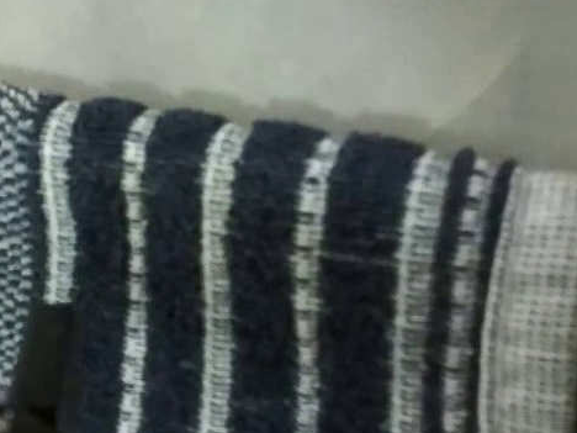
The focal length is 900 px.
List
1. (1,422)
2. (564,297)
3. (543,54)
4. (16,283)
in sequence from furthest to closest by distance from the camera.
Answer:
(16,283)
(543,54)
(564,297)
(1,422)

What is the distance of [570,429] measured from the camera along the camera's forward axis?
0.16 m

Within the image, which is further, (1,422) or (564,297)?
(564,297)

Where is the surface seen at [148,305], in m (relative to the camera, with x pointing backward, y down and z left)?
(-0.185, 0.018, 0.029)

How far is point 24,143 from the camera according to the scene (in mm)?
190

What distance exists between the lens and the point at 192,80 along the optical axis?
0.648 feet

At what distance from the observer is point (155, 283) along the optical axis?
0.602ft

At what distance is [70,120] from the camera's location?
18.8 cm

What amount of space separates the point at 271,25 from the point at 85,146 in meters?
0.05

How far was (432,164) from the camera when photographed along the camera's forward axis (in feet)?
0.54

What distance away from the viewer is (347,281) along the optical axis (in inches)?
6.52

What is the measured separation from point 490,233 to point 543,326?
1.7 cm

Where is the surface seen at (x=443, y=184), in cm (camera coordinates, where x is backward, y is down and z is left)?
(-16.2, -0.5, -2.6)

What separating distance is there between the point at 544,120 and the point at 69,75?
0.340ft

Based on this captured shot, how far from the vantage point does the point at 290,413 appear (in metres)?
0.18

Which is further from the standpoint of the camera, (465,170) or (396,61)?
(396,61)

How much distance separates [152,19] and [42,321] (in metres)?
0.08

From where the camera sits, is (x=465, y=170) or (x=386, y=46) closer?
(x=465, y=170)

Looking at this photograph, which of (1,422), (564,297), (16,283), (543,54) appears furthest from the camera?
(16,283)

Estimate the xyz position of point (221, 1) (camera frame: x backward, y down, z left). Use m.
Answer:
(-0.194, -0.046, 0.015)

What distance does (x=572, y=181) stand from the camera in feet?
0.52

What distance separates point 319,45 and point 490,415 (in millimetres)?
79

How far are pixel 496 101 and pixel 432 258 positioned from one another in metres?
0.04
